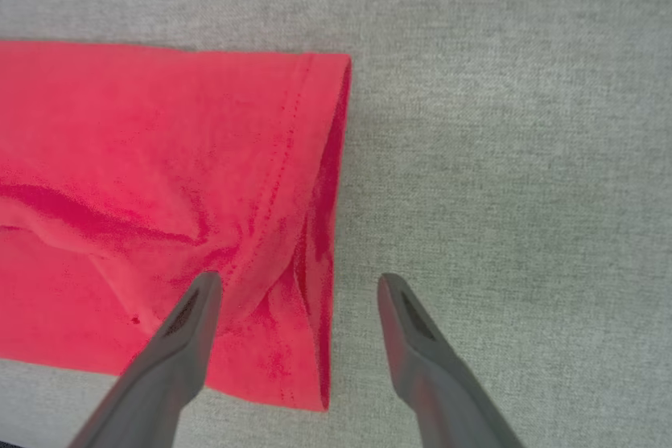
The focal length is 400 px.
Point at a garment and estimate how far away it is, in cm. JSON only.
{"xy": [23, 179], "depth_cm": 16.2}
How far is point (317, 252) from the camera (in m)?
0.152
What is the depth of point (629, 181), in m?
0.131
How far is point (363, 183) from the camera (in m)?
0.148
